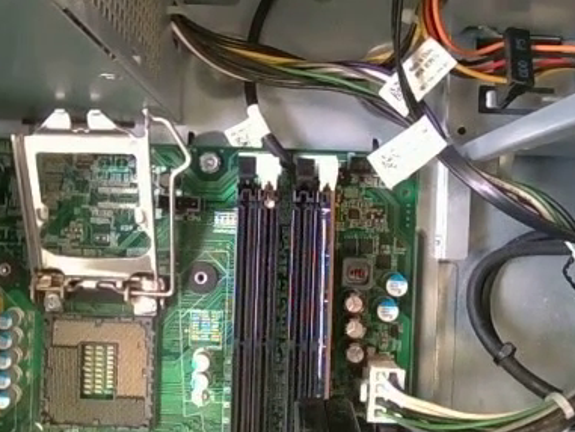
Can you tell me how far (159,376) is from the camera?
0.225 meters

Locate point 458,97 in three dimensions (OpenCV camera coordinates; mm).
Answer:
(66, -46, 232)

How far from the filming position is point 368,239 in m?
0.227

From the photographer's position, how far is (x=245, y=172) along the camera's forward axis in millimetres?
210

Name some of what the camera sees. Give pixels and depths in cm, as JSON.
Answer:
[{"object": "processor socket", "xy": [94, 364], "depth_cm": 22.5}]

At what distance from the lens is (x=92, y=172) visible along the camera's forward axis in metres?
0.226

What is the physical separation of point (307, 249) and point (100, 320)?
3.24 inches

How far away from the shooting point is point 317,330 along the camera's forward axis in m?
0.217

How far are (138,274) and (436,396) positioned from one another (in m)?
0.127

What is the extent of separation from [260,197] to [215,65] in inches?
2.02

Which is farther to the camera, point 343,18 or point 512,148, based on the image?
point 343,18

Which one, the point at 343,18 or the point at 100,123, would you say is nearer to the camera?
the point at 100,123

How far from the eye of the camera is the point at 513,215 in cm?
19.0

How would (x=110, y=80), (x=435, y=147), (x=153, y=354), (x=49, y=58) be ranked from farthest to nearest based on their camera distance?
(x=153, y=354) > (x=435, y=147) > (x=110, y=80) > (x=49, y=58)

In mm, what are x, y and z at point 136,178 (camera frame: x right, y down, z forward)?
(-57, -14, 226)

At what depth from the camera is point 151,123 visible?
0.687ft

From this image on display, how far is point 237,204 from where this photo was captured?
22.0cm

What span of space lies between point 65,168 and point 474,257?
0.536 ft
